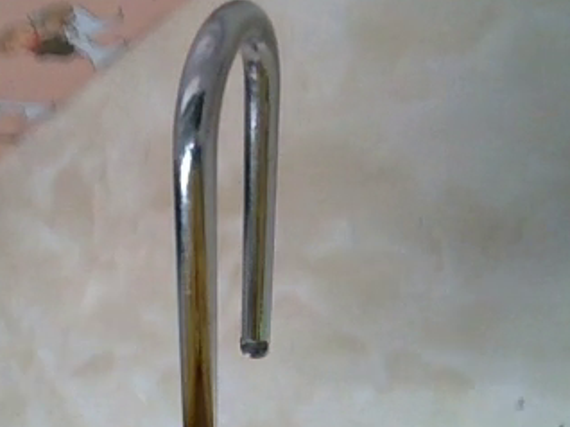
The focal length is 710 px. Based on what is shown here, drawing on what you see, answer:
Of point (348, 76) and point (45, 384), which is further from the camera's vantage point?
point (45, 384)

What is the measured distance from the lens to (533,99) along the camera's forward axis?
14.2 cm

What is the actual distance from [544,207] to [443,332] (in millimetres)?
32

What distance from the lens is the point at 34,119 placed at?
0.736 feet

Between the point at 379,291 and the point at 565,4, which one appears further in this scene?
the point at 379,291

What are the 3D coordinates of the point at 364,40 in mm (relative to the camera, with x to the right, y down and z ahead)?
(17, -39, 162)

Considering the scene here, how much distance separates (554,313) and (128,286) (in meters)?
0.117

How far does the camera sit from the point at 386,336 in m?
0.159

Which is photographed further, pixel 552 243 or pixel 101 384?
pixel 101 384

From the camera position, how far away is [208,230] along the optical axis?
0.084 meters

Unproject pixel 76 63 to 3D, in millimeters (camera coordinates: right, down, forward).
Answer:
(-61, -44, 201)

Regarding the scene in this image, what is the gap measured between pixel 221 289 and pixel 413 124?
0.215 feet

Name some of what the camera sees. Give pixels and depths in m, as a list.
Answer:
- silver shackle [189,253]: 0.084 m

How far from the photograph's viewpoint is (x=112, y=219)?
20.9 cm

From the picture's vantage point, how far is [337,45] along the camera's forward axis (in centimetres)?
16.6

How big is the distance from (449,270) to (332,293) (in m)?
0.028

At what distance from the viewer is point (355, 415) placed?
16.3 cm

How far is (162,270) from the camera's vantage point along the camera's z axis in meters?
0.197
